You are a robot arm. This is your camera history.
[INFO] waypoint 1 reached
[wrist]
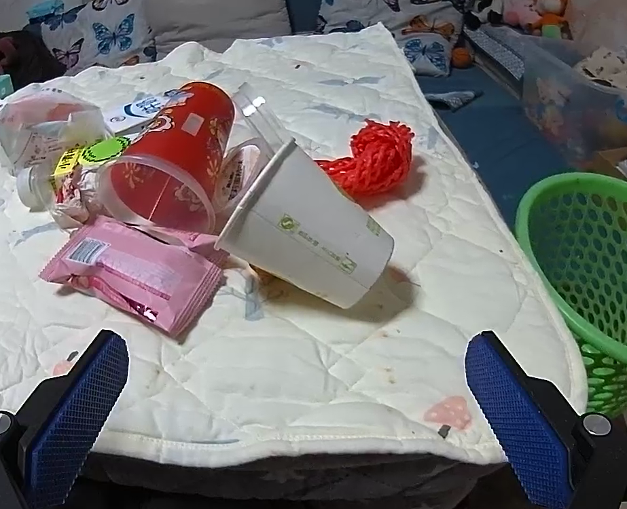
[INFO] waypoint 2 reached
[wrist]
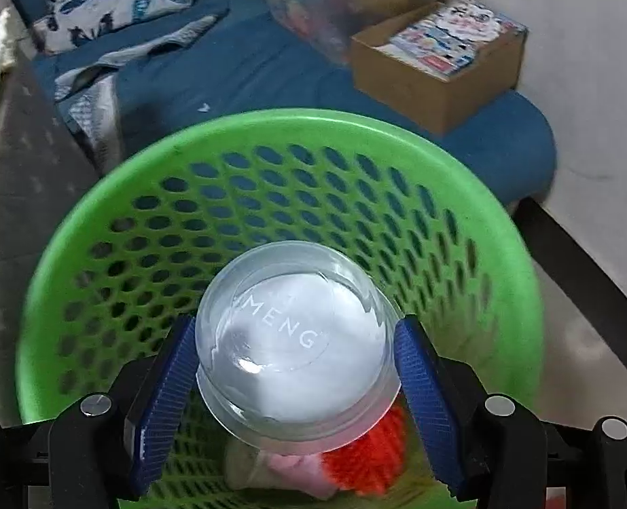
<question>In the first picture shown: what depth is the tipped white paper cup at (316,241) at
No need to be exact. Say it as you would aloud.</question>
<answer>two hundred sixteen millimetres</answer>
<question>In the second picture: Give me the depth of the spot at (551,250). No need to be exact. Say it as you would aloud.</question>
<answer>eight hundred nineteen millimetres</answer>
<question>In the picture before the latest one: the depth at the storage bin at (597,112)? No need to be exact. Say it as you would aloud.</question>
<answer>seven hundred eighty-six millimetres</answer>
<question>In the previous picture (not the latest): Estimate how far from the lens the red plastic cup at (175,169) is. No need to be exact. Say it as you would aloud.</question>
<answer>two hundred forty-three millimetres</answer>
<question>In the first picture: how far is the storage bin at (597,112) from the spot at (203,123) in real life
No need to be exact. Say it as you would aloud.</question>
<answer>nine hundred forty-one millimetres</answer>
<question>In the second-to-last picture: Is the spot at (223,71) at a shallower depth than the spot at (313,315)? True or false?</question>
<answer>false</answer>
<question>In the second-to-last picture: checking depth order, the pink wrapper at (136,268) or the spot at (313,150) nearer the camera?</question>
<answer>the pink wrapper at (136,268)</answer>
